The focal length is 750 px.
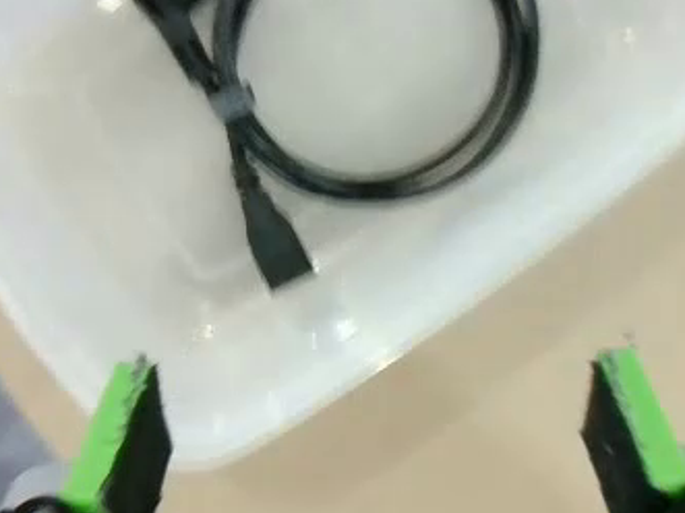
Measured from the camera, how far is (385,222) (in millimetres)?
369

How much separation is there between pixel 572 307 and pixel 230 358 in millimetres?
186

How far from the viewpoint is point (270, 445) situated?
1.254 ft

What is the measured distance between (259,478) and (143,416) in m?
0.27

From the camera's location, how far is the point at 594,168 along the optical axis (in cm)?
27.3

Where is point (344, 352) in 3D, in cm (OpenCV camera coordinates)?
(0.1, 3.4, 26.3)

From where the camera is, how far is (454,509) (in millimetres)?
401

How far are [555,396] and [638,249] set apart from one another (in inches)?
3.71

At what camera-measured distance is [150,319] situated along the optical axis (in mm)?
349

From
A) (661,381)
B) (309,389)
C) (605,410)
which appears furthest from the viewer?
(661,381)

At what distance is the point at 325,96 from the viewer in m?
0.35

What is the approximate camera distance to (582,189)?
0.889 feet

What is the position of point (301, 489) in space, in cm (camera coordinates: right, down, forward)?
(-2.3, 12.4, 38.8)

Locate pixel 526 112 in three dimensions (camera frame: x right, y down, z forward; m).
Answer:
(0.087, -0.068, 0.345)

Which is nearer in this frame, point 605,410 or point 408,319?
point 605,410

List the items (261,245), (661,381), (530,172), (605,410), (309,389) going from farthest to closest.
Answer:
(661,381)
(530,172)
(261,245)
(309,389)
(605,410)

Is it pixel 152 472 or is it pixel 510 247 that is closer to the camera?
pixel 152 472

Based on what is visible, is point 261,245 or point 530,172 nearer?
point 261,245

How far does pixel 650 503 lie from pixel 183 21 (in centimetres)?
27.4

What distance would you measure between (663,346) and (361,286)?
0.19m

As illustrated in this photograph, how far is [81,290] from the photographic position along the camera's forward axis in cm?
30.5

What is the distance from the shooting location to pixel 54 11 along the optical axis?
1.000 feet

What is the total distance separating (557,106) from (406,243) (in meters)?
0.11
